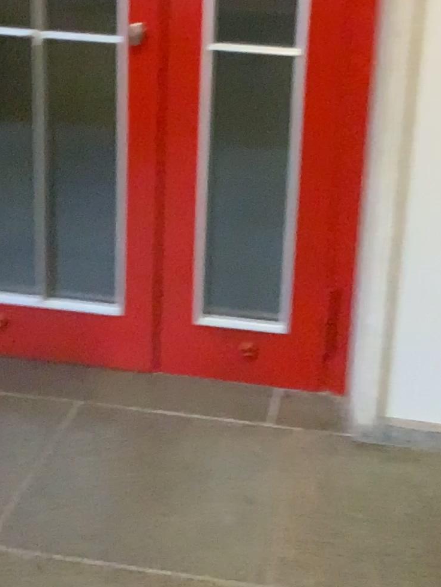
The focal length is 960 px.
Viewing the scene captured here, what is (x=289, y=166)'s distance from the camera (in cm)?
283

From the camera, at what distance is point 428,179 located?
2.53 m

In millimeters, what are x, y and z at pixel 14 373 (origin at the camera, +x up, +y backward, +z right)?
(-250, -3137, -657)

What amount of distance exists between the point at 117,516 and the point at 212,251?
88 centimetres

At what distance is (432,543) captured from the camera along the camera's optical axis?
239cm

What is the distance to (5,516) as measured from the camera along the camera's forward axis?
7.95 feet

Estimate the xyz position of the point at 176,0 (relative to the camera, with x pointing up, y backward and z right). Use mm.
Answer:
(845, -2695, -129)

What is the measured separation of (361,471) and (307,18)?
127 centimetres

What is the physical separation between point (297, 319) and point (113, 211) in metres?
0.66

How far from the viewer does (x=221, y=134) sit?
9.28ft

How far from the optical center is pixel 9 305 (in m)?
3.17

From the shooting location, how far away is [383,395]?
2793 mm

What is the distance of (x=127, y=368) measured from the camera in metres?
3.15

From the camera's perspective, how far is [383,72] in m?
2.44

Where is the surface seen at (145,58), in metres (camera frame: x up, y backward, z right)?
(0.69, -2.78, -0.22)
